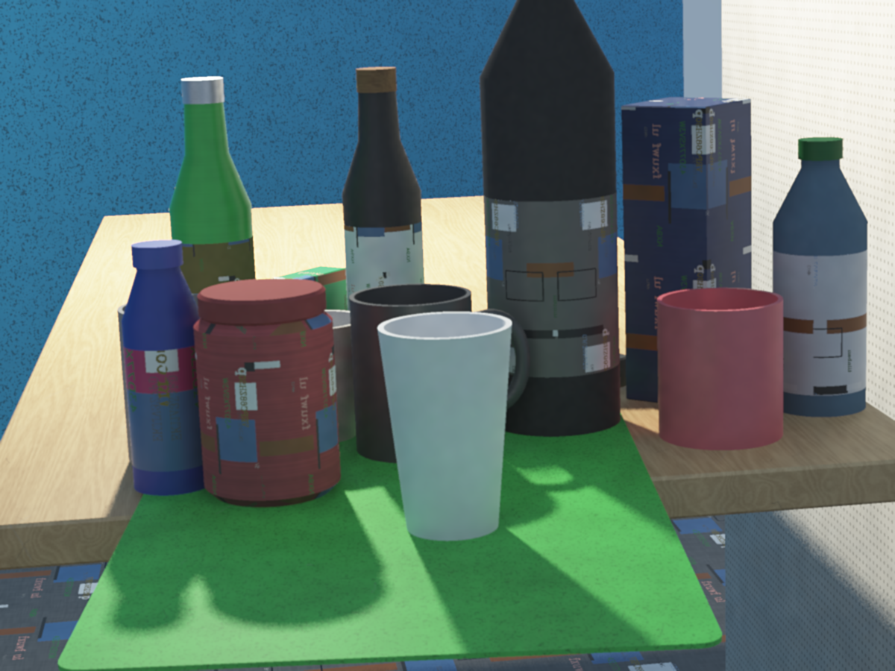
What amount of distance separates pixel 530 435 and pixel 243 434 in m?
0.23

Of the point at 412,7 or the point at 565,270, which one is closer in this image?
the point at 565,270

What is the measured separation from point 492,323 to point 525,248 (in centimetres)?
16.7

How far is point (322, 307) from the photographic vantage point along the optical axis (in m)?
1.03

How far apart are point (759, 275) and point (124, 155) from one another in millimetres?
2314

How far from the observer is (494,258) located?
1.16m

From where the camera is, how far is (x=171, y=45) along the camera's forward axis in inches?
170.78

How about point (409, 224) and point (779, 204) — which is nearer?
point (409, 224)

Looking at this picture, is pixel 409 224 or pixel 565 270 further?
pixel 409 224

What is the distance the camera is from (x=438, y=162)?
5198 millimetres

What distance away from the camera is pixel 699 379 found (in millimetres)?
1118

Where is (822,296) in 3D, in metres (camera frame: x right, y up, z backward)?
(0.249, 0.026, -1.177)

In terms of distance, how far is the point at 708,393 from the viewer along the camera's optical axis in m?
1.12

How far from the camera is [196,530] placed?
995 millimetres

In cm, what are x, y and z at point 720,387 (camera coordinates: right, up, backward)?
(17.1, -3.3, -111.5)

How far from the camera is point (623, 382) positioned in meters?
1.29

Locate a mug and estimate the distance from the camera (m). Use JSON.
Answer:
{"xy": [720, 368], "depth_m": 1.113}

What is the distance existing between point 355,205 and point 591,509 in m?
0.40
